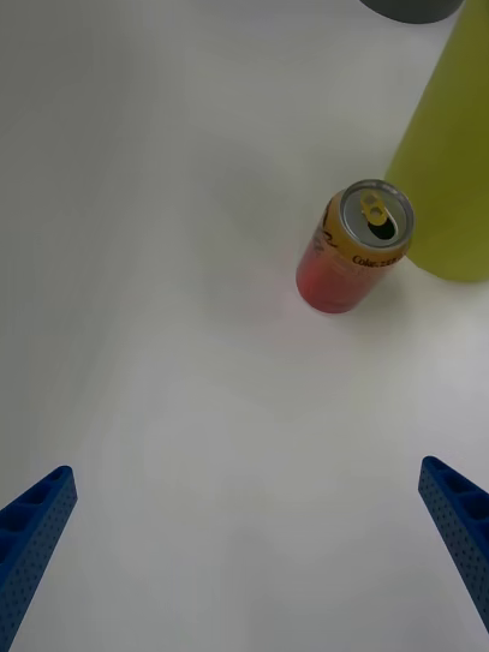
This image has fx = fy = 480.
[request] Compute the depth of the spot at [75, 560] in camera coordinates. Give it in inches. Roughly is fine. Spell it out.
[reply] Thirteen inches.
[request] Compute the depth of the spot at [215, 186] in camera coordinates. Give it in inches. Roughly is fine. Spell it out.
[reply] Seventeen inches.
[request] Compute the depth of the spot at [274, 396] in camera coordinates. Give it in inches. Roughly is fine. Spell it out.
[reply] Fifteen inches.
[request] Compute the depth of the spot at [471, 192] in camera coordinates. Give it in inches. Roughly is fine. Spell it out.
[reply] Thirteen inches.
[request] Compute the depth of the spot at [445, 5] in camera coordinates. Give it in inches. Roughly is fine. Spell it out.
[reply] Twenty-one inches.
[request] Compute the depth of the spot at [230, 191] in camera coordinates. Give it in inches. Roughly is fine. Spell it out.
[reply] Seventeen inches.
